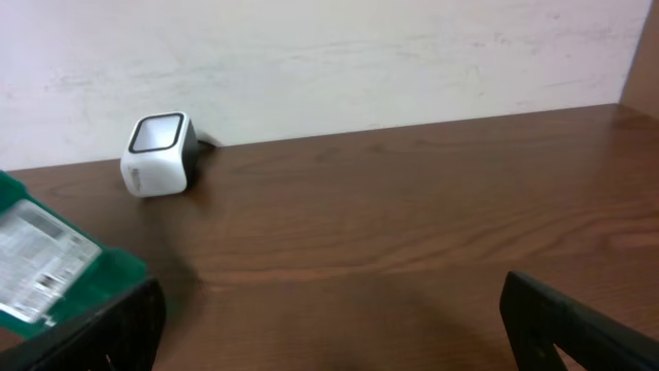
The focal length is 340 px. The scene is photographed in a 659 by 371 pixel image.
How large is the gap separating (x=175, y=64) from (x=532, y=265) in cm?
56.2

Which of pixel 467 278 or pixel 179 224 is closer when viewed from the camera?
pixel 467 278

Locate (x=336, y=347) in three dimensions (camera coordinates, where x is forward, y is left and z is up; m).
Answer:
(0.258, -0.007, -0.127)

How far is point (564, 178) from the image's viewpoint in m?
0.420

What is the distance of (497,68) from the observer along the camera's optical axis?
55.7 cm

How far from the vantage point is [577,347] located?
0.069 m

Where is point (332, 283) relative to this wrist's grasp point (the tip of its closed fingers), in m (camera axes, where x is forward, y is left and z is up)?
(0.218, -0.005, -0.059)

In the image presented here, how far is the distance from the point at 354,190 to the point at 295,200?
80 mm

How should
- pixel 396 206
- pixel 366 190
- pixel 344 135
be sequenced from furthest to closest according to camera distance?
pixel 344 135
pixel 366 190
pixel 396 206

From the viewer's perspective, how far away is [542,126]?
1.811 feet

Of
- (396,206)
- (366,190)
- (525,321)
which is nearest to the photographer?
(525,321)

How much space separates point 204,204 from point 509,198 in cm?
38.9

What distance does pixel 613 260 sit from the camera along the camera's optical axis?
0.993 ft

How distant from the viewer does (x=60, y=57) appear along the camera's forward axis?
1.729ft

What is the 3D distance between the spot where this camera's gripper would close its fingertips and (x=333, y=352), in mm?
186

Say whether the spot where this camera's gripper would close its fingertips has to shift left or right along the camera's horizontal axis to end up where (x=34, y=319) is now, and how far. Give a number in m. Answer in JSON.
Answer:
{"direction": "left", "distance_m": 0.165}

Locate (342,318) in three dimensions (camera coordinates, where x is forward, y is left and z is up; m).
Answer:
(0.279, -0.013, -0.113)

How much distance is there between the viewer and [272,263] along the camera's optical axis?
0.344 metres

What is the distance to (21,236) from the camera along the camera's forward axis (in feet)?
0.645

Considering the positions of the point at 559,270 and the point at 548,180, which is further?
the point at 548,180

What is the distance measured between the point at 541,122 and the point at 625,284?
0.365 meters

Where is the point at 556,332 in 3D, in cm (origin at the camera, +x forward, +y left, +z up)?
(7.4, -5.2, -3.3)

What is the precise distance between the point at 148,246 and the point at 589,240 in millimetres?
473

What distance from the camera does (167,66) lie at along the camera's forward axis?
0.540 m

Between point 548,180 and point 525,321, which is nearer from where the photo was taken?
point 525,321

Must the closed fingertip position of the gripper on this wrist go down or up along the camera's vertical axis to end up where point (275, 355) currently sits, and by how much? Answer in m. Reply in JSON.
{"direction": "down", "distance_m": 0.098}

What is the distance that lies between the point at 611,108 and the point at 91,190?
888 millimetres
